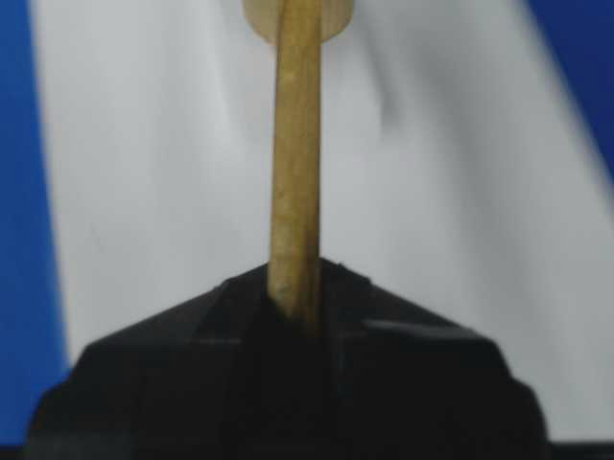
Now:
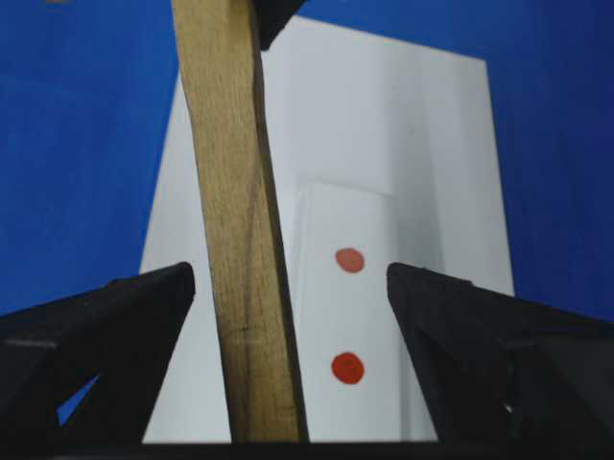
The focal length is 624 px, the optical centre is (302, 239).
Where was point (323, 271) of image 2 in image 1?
out of view
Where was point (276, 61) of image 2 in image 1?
out of view
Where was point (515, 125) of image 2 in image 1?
out of view
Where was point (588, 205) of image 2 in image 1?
out of view
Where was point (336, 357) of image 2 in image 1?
out of view
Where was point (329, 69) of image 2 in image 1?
out of view
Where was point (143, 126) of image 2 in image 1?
out of view
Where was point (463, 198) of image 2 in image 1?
out of view
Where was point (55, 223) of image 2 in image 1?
out of view
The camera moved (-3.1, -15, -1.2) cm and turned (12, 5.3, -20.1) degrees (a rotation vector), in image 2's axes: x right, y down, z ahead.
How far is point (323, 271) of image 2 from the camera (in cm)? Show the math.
Same point in image 1: out of view, so can't triangulate
Estimated depth ~ 34.5 cm
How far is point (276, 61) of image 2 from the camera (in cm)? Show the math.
Same point in image 1: out of view, so can't triangulate
Estimated depth ~ 42.5 cm
